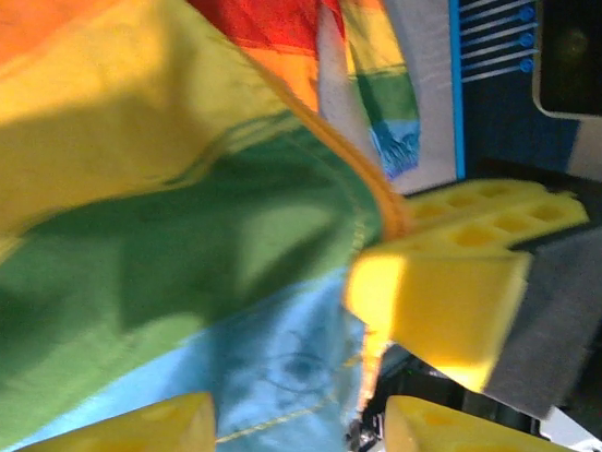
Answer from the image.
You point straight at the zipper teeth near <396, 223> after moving 2cm right and 3cm up.
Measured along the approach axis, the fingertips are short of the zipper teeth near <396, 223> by 3cm.
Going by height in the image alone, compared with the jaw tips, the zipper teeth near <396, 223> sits higher.
